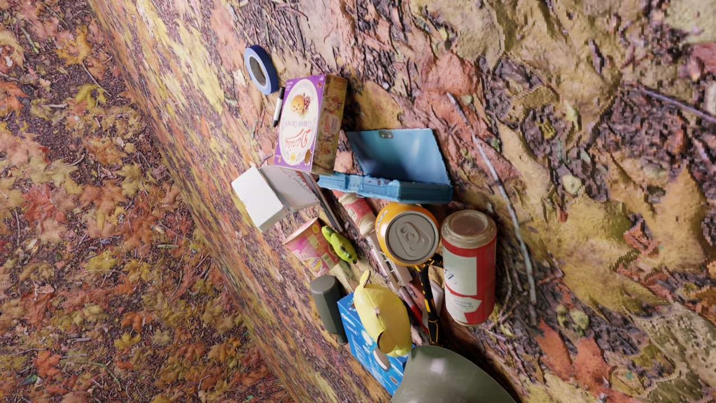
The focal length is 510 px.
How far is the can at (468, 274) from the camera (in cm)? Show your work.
Edge pixels: (468, 209), (468, 325)
Real span: about 15.2 cm
Span in pixels = 325 - 209 = 116 px
Distance from the camera = focal length * real span / span in pixels = 510 * 15.2 / 116 = 66.8 cm
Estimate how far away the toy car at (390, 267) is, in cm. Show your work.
Edge pixels: (373, 231), (403, 286)
Real span: about 10.9 cm
Span in pixels = sqrt((403 - 373)^2 + (286 - 231)^2) = 63 px
Distance from the camera = focal length * real span / span in pixels = 510 * 10.9 / 63 = 88.2 cm
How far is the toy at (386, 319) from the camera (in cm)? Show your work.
Edge pixels: (360, 277), (410, 352)
Real span: about 16.2 cm
Span in pixels = sqrt((410 - 360)^2 + (352 - 277)^2) = 90 px
Distance from the camera = focal length * real span / span in pixels = 510 * 16.2 / 90 = 91.8 cm
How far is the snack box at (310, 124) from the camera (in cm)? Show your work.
Edge pixels: (318, 75), (302, 171)
Real span: about 15.4 cm
Span in pixels = sqrt((318 - 302)^2 + (171 - 75)^2) = 97 px
Distance from the camera = focal length * real span / span in pixels = 510 * 15.4 / 97 = 81.0 cm
